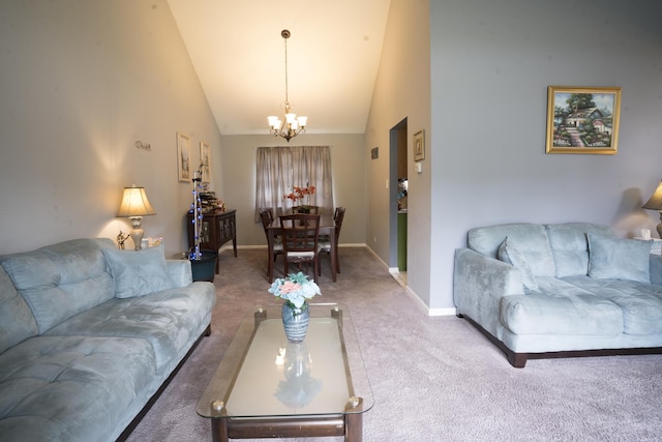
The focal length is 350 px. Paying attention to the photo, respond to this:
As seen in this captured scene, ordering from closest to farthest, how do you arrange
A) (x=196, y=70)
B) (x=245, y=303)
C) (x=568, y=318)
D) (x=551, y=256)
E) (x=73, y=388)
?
(x=73, y=388) → (x=568, y=318) → (x=551, y=256) → (x=245, y=303) → (x=196, y=70)

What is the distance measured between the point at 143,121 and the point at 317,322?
118 inches

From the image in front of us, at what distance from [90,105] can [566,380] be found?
404 centimetres

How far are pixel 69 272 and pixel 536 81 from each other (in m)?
4.00

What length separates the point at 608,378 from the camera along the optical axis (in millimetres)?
2189

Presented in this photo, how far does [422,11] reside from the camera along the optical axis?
3277mm

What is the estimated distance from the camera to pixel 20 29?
7.14 ft

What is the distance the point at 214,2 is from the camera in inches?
173

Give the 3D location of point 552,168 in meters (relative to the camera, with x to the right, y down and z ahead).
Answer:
(2.11, -0.50, 3.30)

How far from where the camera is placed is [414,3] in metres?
3.51

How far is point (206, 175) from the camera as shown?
19.5ft

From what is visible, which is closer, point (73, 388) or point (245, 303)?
point (73, 388)

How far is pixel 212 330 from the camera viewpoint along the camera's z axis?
9.80 ft

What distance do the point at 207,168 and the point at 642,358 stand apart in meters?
5.90

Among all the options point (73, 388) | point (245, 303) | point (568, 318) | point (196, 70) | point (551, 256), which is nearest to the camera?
point (73, 388)

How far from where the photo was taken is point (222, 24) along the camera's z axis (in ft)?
15.3

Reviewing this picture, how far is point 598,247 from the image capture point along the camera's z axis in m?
2.95

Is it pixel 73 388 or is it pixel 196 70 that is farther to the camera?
pixel 196 70

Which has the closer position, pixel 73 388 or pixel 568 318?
pixel 73 388

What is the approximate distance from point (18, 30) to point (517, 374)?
3842 mm

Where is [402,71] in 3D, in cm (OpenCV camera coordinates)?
(83, -172, 402)

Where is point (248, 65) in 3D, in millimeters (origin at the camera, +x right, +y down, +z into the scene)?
(-1262, -2382, 5328)

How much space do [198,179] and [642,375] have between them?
466 cm
